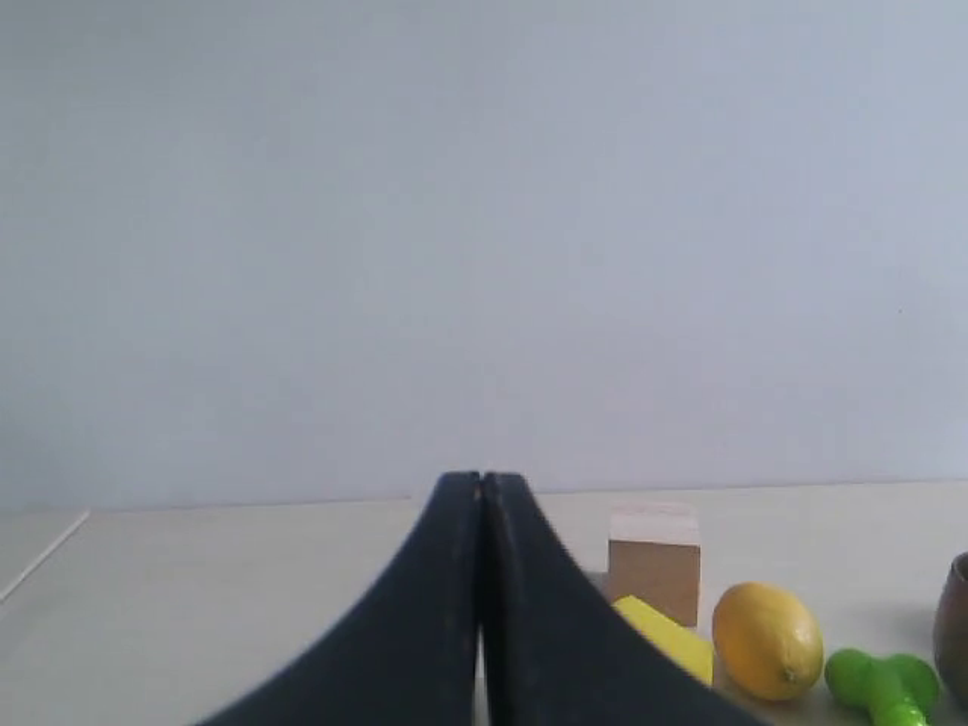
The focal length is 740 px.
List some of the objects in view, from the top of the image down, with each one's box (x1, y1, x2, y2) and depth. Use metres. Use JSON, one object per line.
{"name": "brown box", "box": [605, 502, 700, 628], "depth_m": 0.497}
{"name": "brown cup", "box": [933, 552, 968, 709], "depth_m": 0.416}
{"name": "green toy", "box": [824, 649, 941, 726], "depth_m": 0.404}

